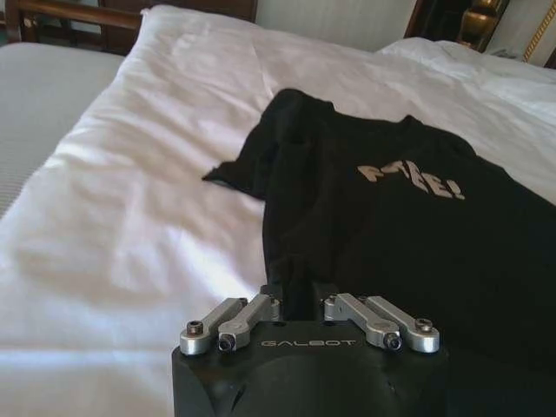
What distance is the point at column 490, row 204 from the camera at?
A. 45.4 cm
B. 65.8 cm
A

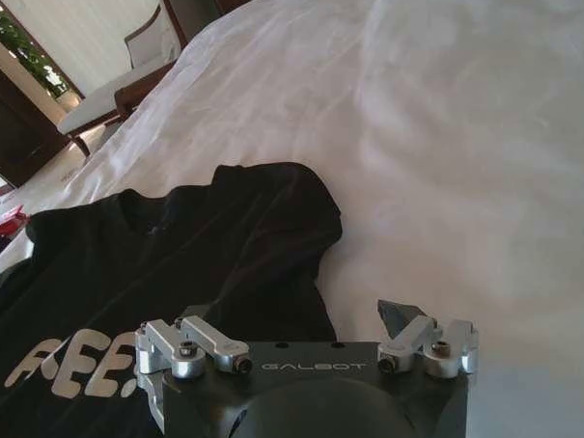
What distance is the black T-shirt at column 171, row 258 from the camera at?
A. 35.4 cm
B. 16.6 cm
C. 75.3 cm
A

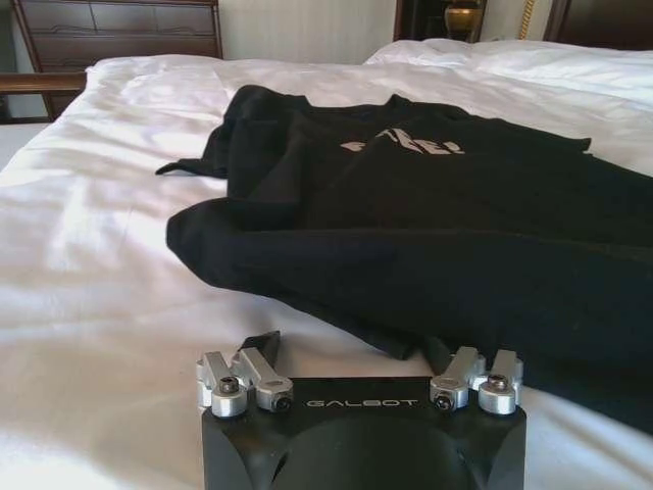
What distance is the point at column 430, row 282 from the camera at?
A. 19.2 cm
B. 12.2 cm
A

